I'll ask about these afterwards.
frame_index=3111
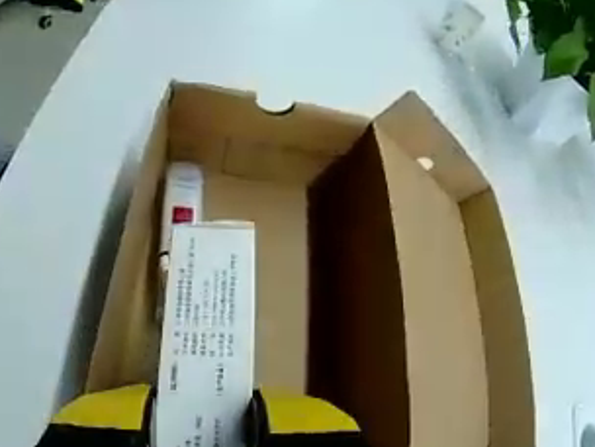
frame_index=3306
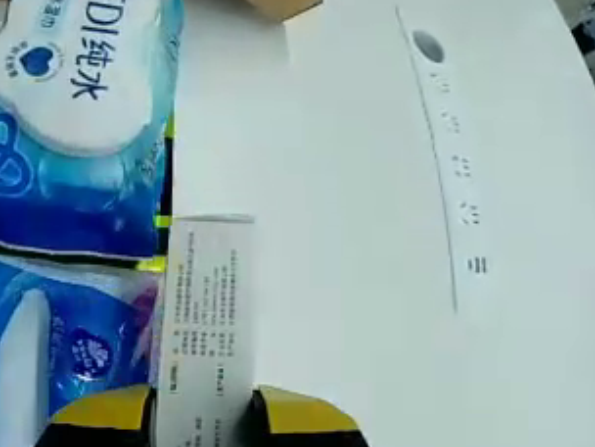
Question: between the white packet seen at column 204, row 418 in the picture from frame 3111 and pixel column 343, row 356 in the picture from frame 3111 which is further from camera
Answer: pixel column 343, row 356 in the picture from frame 3111

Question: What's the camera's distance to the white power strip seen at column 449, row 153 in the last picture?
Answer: 340 mm

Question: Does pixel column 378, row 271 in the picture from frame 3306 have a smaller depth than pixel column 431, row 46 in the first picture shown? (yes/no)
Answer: yes

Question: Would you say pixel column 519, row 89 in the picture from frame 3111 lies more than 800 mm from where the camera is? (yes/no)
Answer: no

